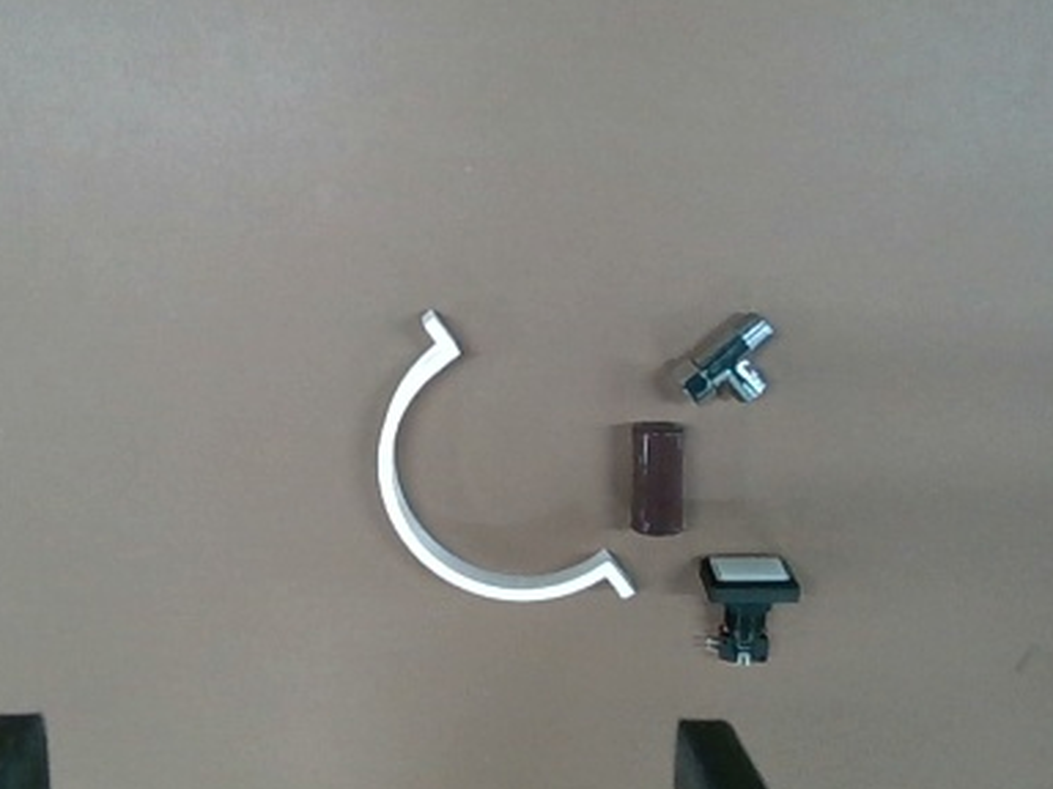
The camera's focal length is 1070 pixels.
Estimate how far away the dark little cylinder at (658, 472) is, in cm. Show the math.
True span ≈ 6.5 cm
Edge pixels: (658, 423), (658, 535)
Apparent span = 535 - 423 = 112 px
Distance from the camera = focal length · true span / apparent span = 1070 · 6.5 / 112 = 62.1 cm
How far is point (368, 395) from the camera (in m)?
0.624
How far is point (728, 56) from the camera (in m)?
0.580
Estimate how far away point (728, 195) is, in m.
0.593
